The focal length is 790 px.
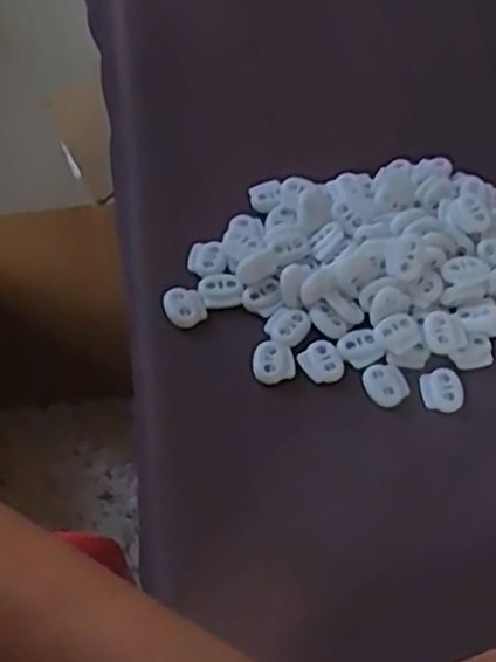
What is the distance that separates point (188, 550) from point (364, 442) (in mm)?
94

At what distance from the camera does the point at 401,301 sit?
15.20 inches

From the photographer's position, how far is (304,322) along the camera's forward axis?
0.384 meters

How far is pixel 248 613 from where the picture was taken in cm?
32.9

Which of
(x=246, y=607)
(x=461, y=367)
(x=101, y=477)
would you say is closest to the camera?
(x=246, y=607)

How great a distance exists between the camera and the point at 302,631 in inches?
12.81

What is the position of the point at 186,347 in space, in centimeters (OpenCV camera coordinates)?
(-3.0, 0.9, 38.8)

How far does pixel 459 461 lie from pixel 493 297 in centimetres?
8.9

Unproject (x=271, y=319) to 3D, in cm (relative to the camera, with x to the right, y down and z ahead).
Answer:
(1.2, -0.5, 38.6)

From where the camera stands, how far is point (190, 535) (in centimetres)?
34.8

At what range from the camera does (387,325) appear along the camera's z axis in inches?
14.80

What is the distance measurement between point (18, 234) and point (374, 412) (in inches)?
18.93

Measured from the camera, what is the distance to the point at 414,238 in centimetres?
39.5

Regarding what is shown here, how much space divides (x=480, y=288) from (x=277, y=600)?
0.593ft

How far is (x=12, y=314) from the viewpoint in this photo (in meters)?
0.801

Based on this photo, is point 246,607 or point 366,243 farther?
point 366,243

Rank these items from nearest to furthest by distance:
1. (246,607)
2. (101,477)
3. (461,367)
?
(246,607) < (461,367) < (101,477)

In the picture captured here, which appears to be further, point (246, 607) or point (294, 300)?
point (294, 300)

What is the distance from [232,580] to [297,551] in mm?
32

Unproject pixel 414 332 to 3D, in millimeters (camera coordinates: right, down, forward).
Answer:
(80, 1, 377)

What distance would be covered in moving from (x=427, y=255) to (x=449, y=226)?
34 millimetres

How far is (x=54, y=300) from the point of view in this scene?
0.796 m

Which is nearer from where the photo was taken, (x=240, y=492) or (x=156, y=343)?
(x=240, y=492)
